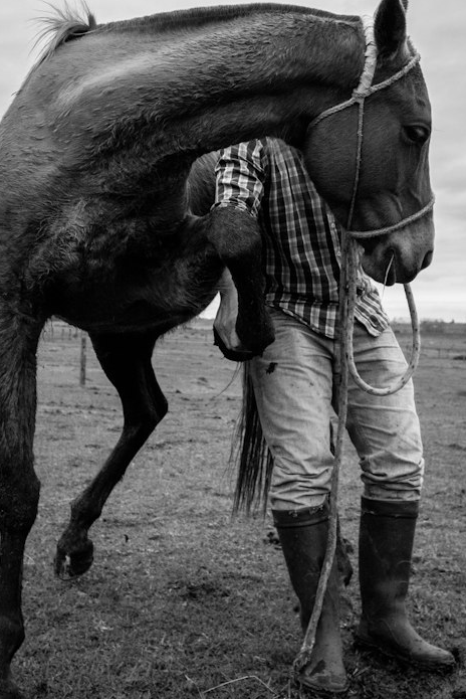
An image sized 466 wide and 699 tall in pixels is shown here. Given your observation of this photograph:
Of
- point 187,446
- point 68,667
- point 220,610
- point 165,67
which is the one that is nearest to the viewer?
point 165,67

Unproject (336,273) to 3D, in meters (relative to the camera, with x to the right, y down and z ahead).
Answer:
(0.54, -0.41, 4.35)

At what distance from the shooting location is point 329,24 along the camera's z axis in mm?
3473

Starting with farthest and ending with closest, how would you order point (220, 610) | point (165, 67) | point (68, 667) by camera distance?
point (220, 610) > point (68, 667) > point (165, 67)

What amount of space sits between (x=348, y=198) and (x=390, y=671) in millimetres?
2337

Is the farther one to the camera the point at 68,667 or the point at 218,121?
the point at 68,667

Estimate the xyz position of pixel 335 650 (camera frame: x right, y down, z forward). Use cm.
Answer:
(47, 135, 413)

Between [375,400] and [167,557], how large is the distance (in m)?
2.50

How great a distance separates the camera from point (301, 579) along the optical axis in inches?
169

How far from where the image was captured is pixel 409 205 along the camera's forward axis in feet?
11.8

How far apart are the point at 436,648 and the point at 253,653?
0.90m

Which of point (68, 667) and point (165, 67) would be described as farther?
point (68, 667)

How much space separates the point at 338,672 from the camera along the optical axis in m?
4.06

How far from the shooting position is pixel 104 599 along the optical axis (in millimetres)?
5224

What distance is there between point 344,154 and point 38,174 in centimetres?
135

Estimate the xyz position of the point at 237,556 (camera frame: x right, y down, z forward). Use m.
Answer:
(0.03, 1.47, 6.39)

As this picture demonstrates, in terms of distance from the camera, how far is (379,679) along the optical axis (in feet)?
13.9

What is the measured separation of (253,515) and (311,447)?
148cm

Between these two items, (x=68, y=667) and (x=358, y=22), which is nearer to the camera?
(x=358, y=22)

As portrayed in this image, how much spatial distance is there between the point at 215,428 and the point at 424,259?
1220 centimetres

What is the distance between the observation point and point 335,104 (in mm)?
3485

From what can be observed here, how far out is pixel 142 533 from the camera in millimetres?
6959

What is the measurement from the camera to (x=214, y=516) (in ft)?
25.2
